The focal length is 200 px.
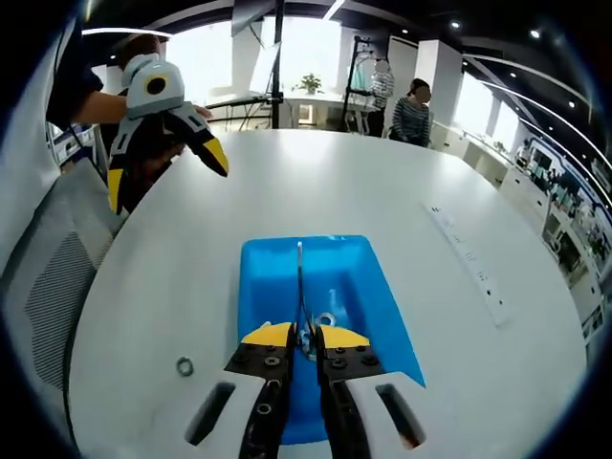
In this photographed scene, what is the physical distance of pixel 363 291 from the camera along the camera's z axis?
190mm

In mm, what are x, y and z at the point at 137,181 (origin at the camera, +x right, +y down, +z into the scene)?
(-720, -224, 607)

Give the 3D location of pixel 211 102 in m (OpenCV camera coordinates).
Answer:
(-0.384, -0.528, 0.620)

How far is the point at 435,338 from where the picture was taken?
6.59 inches

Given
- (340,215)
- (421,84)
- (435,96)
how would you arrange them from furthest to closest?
(435,96) → (421,84) → (340,215)

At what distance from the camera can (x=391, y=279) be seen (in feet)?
0.740

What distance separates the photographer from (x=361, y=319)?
0.181 m

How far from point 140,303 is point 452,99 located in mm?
4757

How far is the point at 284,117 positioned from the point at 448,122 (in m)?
3.293

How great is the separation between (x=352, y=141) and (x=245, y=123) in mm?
3398

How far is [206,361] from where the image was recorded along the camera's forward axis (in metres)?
0.138

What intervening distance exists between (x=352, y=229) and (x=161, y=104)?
1.017 feet

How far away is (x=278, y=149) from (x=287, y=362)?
0.517 m

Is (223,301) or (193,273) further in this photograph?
(193,273)

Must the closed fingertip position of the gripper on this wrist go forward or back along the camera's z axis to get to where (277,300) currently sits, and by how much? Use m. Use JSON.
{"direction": "forward", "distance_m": 0.069}

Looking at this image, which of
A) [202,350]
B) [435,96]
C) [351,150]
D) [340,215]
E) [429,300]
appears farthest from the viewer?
[435,96]

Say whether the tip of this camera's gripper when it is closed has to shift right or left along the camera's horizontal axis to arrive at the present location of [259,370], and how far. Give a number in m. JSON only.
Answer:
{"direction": "left", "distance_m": 0.022}

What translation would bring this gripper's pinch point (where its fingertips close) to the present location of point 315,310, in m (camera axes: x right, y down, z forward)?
(0.003, 0.013, 0.063)

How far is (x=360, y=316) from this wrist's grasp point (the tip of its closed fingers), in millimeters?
79

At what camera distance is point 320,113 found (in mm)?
2620

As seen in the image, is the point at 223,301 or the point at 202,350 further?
the point at 223,301

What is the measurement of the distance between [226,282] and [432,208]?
39.0cm

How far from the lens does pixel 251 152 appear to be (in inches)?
18.78

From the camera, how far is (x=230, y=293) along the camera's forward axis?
0.196 meters

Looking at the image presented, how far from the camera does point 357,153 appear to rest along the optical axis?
0.527 m

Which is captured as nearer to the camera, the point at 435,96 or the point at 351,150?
the point at 351,150

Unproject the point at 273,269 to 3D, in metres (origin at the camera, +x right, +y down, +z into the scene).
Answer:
(-0.034, 0.036, 0.203)
